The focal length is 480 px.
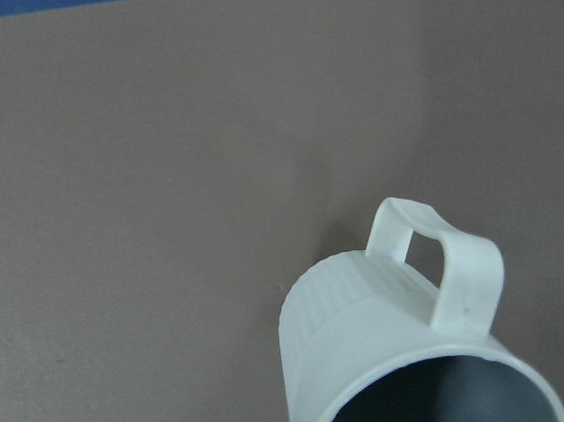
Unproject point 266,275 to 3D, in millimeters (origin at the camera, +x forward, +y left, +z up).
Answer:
(252, 8, -34)

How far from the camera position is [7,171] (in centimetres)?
23.1

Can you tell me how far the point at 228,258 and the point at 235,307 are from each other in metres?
0.03

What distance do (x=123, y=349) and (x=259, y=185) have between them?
0.11 metres

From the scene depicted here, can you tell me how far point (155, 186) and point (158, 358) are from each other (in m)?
0.09

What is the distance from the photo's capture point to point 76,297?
0.25 meters

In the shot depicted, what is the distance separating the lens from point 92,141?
231 millimetres

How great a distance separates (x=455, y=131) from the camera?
0.24m

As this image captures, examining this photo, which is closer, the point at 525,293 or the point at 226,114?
the point at 226,114

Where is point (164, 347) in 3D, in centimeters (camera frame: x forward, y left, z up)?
(25.7, 6.3, -7.3)

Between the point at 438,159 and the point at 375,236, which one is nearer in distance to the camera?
the point at 375,236

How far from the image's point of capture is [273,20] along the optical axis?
225mm

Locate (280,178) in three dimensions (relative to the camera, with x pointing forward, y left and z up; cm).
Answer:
(24.2, 0.1, 1.6)

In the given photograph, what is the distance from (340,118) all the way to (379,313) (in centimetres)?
11.0

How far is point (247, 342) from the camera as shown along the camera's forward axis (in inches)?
10.21

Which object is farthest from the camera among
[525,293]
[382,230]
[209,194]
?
[525,293]

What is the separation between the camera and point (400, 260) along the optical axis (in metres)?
0.22

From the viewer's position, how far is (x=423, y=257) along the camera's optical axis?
25.6 centimetres

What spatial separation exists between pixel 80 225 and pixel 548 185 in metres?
0.24

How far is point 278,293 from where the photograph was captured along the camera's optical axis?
255mm

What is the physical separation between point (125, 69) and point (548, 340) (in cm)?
26.7

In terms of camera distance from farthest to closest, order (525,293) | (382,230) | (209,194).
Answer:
(525,293) > (209,194) > (382,230)

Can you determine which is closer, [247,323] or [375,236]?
[375,236]
